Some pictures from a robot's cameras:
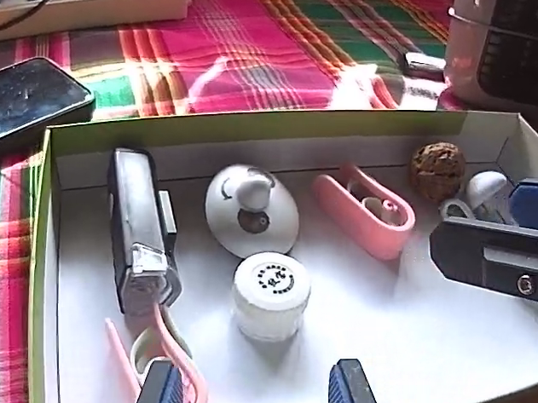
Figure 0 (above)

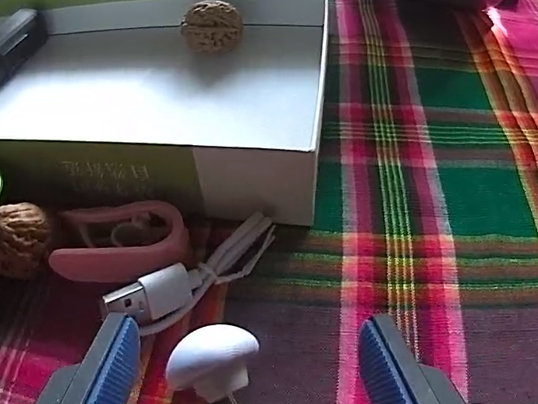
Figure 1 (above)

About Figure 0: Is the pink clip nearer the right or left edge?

right

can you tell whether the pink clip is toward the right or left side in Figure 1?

left

